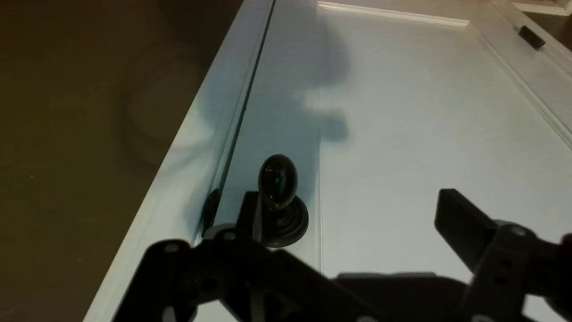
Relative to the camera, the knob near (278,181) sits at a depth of 27 centimetres.
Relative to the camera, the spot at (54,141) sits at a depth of 37 centimetres.
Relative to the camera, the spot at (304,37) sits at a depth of 62 centimetres.
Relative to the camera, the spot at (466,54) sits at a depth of 66 centimetres.
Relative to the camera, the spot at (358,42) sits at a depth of 63 centimetres.
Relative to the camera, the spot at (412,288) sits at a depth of 9 centimetres.
